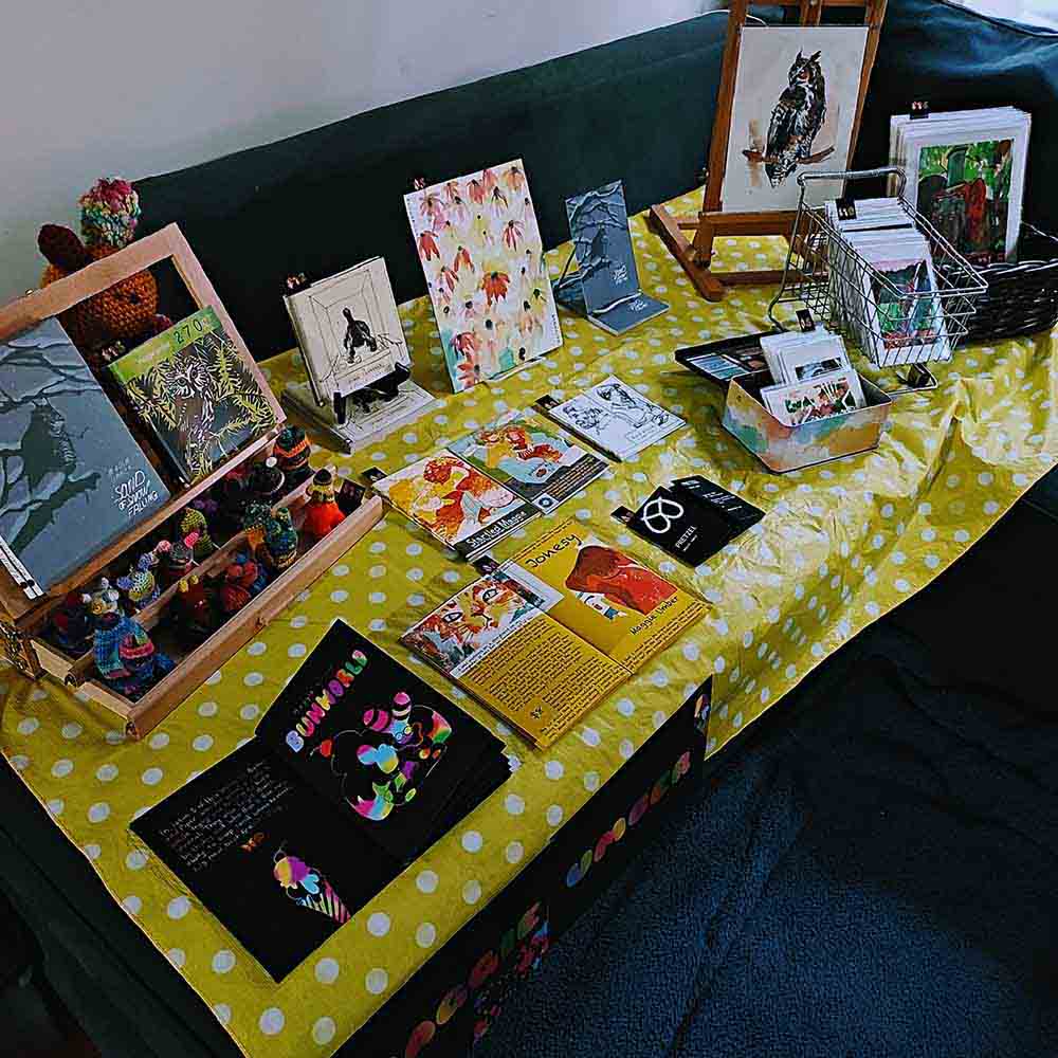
Question: What is the Euclidean distance between the crochet doll at column 94, row 244 and the wire mesh basket at column 878, row 293?
Answer: 2.9 ft.

Question: Is distance camera to the crochet doll at column 94, row 244 smaller than 2.1 ft? Answer yes or no.
Answer: No.

Question: Distance between the spot at column 996, row 843 and the black booklet at column 323, row 799 please
Answer: 2.6 ft.

Question: i need the depth for the yellow zine cover at column 515, row 658
Answer: 4.8 ft.

Question: farther from camera: the black booklet at column 323, row 799 than the wire mesh basket at column 878, row 293? Answer yes or no.
Answer: No.

Question: What is the depth value of the spot at column 925, row 804?
Answer: 5.8 ft.

Question: the camera and the spot at column 995, row 514 more than 10 ft apart? Answer yes or no.
Answer: No.

Question: From the camera's point of view, is the spot at column 617, row 742 or the spot at column 996, row 843 farther away?
Answer: The spot at column 996, row 843.

